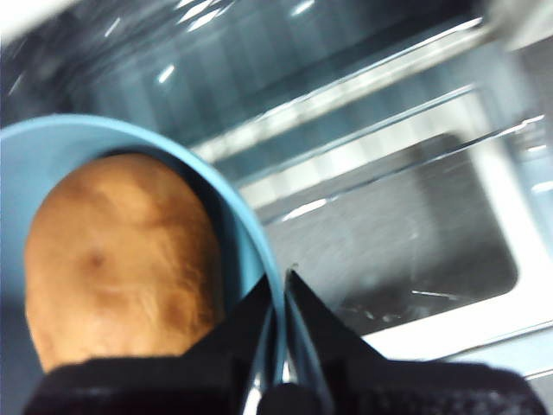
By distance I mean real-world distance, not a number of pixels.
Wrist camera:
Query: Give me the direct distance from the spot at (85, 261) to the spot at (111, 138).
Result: 4.0 centimeters
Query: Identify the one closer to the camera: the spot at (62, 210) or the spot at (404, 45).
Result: The spot at (62, 210) is nearer.
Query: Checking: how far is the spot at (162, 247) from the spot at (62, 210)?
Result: Approximately 3.4 centimeters.
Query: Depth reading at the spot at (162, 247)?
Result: I'd say 11.8 centimeters.
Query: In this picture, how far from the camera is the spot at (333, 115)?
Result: Depth: 26.7 centimeters.
